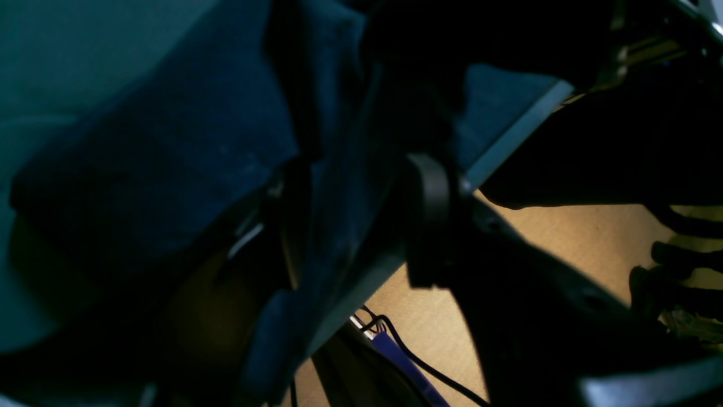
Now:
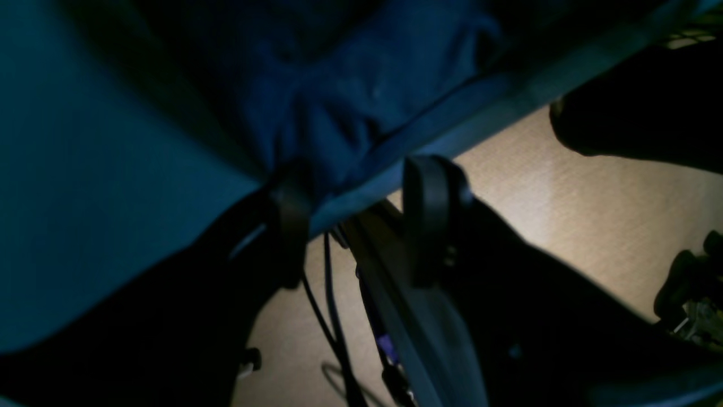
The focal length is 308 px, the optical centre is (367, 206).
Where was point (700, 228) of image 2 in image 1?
[640, 244]
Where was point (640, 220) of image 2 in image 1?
[583, 251]
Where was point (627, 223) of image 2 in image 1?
[574, 256]
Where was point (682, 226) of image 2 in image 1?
[619, 246]
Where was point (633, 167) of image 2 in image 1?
[557, 208]
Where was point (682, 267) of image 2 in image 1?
[640, 282]
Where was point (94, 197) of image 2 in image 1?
out of view
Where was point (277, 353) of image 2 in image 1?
out of view
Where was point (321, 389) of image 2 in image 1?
out of view
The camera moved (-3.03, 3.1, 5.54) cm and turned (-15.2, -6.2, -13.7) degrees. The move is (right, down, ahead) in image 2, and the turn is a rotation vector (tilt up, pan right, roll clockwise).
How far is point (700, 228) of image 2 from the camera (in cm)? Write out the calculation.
Match in image 1: (640, 244)
Lens distortion: too large to triangulate
Depth by eye ≈ 124.3 cm
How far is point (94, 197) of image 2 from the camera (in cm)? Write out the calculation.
Match in image 1: out of view, so can't triangulate
Depth by eye ≈ 12.3 cm
